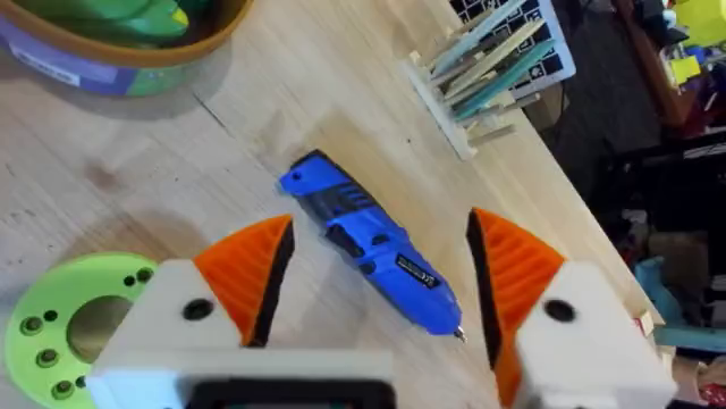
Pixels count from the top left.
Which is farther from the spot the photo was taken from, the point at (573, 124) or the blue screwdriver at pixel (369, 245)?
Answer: The point at (573, 124).
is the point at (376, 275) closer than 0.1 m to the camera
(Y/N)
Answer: N.
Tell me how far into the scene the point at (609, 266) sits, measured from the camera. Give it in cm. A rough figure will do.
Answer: 59 cm.
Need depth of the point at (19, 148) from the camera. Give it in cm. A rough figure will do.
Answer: 24 cm.
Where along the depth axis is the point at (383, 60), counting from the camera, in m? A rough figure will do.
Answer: 0.41 m.
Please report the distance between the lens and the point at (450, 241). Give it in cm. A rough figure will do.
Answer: 43 cm.
